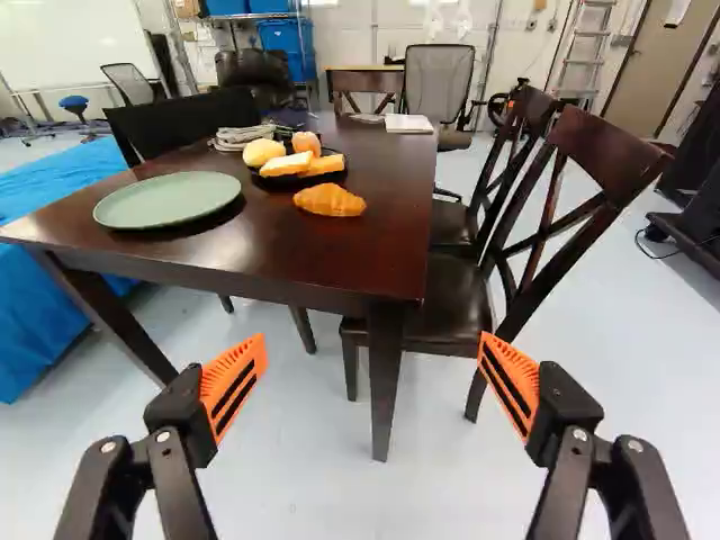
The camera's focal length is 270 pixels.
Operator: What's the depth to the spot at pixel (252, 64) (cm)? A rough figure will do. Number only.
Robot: 240
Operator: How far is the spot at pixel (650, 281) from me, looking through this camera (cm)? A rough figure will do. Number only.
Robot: 149
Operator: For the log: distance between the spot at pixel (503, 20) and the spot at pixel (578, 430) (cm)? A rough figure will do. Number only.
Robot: 490
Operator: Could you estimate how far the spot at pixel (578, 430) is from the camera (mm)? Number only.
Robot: 108
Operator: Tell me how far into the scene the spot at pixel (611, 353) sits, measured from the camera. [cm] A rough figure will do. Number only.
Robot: 112
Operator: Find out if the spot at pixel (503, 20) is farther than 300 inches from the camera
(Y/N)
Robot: N
